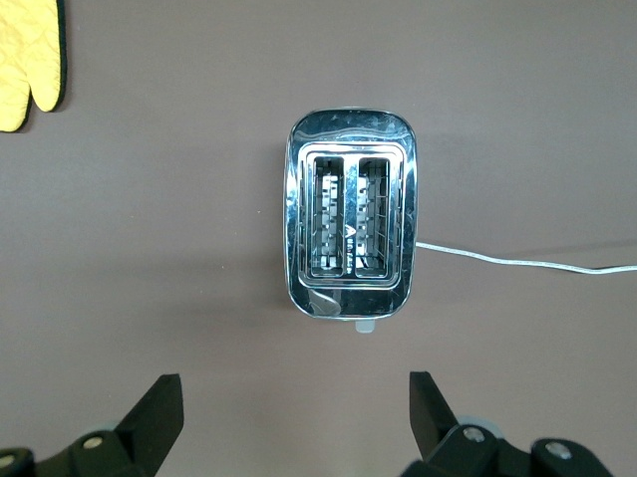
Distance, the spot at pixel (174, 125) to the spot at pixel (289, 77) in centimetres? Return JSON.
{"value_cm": 19.8}
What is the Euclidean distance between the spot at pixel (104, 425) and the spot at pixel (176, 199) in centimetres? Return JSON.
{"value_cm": 42.3}
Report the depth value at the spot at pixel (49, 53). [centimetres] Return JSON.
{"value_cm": 58.9}
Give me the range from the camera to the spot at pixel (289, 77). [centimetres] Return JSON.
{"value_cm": 60.1}
